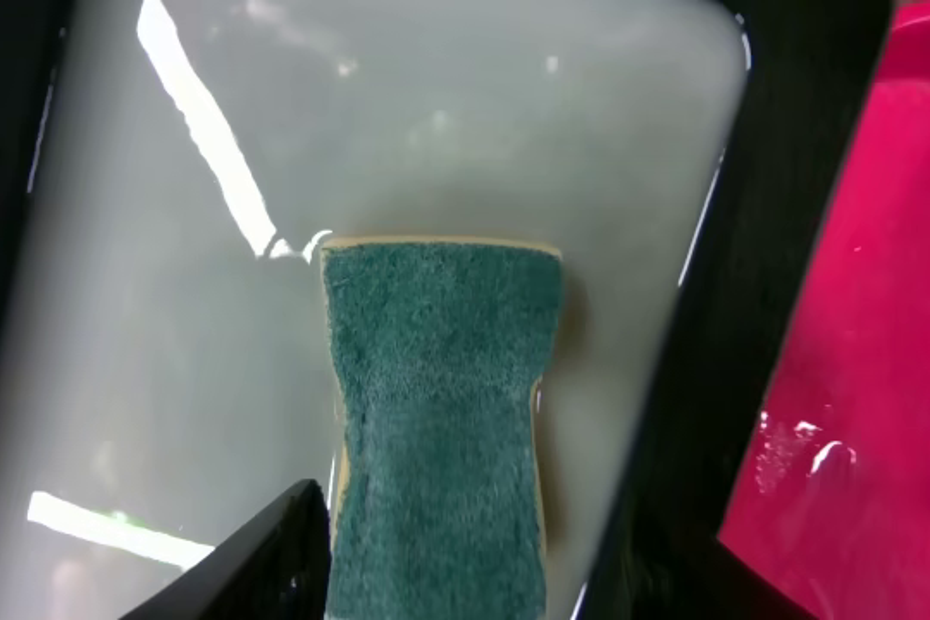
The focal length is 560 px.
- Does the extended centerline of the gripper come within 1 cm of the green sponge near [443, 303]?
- no
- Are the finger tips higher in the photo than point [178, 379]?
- no
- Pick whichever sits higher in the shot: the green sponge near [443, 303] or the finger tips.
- the green sponge near [443, 303]
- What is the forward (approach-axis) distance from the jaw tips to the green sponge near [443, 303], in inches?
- about 1.6 in
